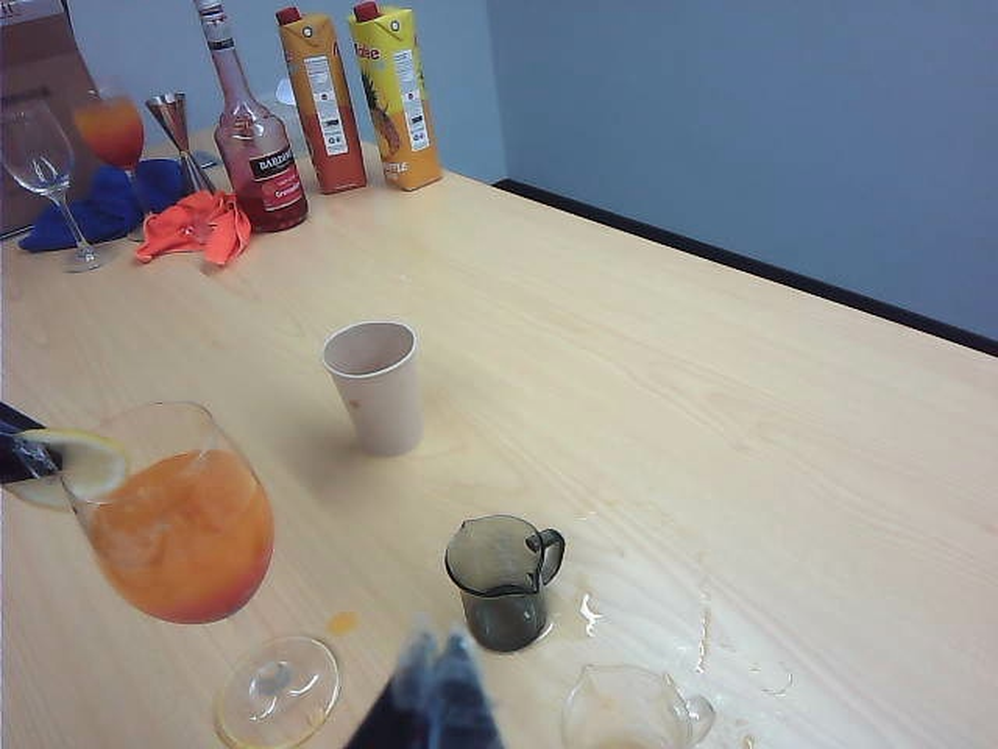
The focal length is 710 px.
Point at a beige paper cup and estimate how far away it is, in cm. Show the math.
Pixel: (376, 389)
Edge pixels: (369, 321), (375, 454)
Apparent size = sqrt((375 - 369)^2 + (454 - 321)^2) = 133 px
True size: about 10.8 cm
Depth = focal length * true size / apparent size = 710 * 10.8 / 133 = 57.7 cm
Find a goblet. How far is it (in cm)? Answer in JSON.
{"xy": [176, 539], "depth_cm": 31.0}
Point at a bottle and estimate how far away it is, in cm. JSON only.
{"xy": [258, 149], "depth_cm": 91.9}
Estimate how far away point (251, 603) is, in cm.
48.1
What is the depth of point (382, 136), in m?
1.005
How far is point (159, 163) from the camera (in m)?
1.049
